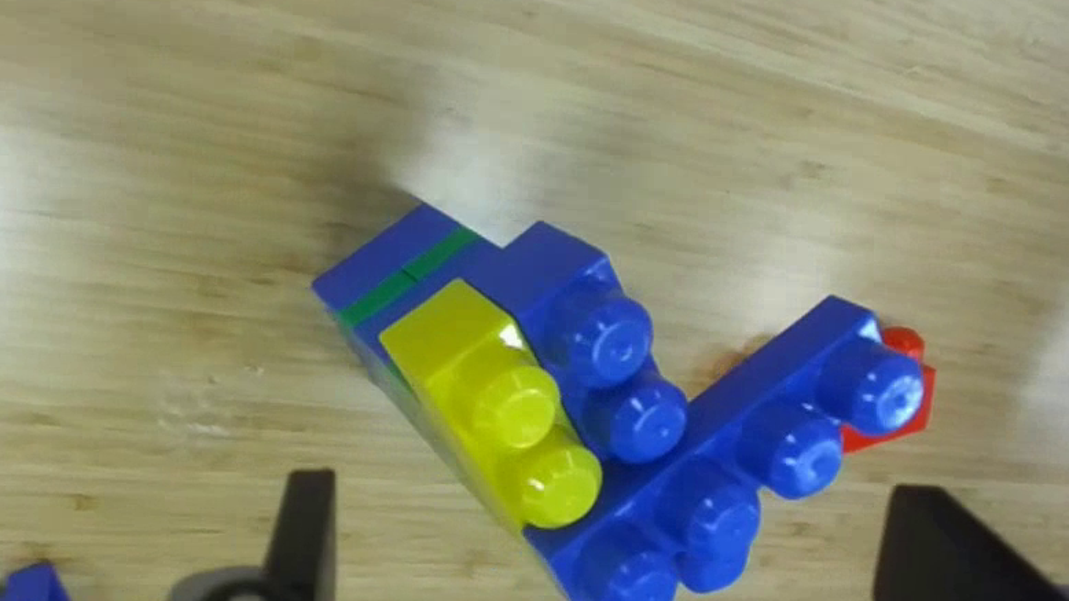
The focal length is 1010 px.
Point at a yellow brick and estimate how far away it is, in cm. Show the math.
Pixel: (480, 381)
Edge pixels: (425, 301), (570, 521)
Size in pixels = √((570 − 425)² + (521 − 301)²) = 263 px
Real size ≈ 7.8 cm
Distance = focal length × real size ÷ size in pixels = 1010 × 7.8 ÷ 263 = 30.0 cm
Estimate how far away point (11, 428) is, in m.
0.402
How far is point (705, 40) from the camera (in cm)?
46.5
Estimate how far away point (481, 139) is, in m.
0.439
